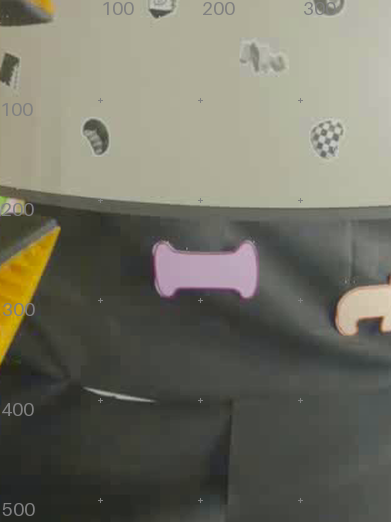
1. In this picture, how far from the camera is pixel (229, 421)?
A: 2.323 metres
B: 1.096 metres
B
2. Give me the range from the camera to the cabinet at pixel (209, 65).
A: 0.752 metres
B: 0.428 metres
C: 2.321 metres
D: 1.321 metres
B
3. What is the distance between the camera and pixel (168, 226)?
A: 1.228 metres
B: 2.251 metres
A
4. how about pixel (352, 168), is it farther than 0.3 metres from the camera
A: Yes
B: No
A
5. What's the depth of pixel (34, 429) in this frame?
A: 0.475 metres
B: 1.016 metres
B
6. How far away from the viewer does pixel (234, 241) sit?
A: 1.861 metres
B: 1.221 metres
B
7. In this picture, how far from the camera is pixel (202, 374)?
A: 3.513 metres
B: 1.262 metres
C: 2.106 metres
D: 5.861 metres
B
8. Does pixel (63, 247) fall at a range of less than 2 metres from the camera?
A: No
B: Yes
B
